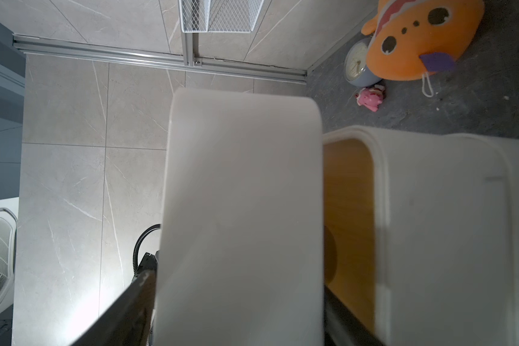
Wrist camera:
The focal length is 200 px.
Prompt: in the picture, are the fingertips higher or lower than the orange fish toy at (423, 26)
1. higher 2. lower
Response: 2

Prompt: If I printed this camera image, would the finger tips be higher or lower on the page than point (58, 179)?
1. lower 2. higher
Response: 1

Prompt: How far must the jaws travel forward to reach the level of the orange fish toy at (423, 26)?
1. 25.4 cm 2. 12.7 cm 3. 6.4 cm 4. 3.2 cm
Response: 1

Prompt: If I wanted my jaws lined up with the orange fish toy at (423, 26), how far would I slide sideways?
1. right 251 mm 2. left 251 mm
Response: 1

